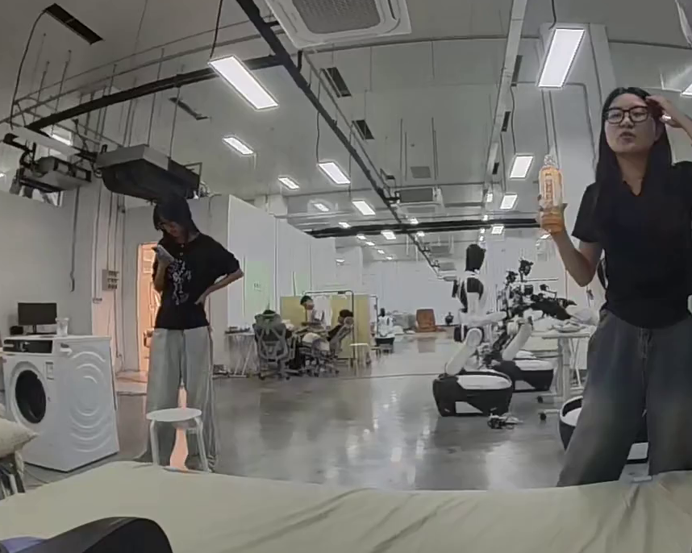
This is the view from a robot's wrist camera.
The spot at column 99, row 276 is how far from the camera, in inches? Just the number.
306.3
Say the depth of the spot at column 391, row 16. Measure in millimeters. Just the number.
3349
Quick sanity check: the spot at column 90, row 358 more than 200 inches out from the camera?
Nope
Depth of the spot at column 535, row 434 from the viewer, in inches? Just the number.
122.6
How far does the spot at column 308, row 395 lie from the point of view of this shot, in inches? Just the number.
227.2
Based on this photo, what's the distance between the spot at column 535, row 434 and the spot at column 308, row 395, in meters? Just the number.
3.286
